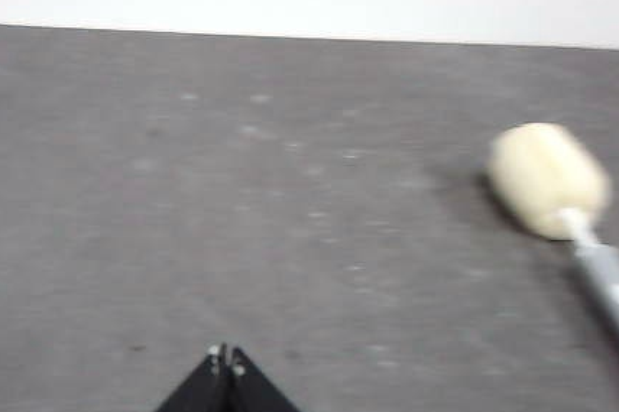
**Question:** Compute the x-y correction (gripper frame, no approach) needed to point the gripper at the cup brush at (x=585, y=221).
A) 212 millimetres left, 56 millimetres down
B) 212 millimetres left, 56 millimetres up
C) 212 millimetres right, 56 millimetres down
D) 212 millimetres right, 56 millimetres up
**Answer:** C

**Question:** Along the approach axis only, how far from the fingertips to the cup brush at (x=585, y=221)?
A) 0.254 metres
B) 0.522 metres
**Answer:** A

